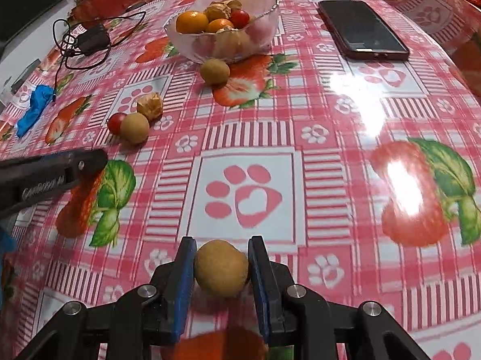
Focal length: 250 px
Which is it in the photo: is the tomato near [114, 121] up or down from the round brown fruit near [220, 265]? up
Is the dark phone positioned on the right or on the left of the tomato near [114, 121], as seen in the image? right
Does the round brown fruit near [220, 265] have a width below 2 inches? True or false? true
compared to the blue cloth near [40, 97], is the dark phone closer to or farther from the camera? closer
